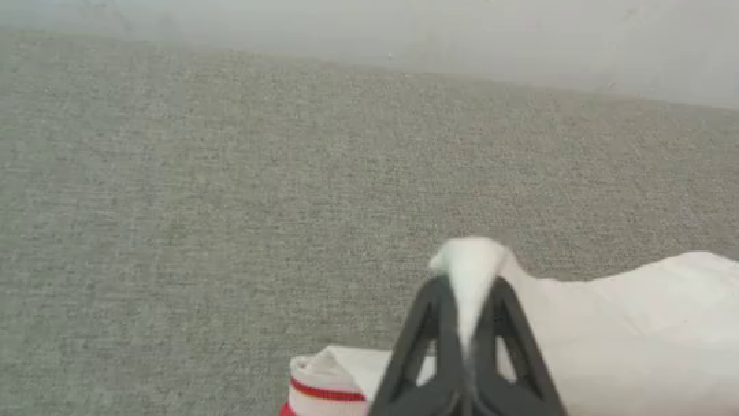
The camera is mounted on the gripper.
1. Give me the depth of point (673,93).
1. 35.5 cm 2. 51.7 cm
2
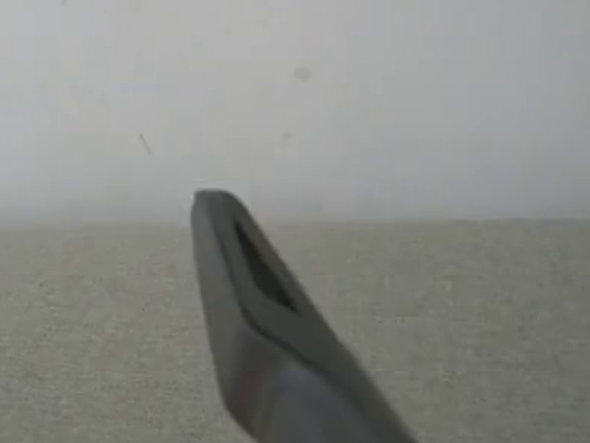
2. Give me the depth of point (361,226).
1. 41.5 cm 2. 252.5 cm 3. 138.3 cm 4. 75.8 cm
1
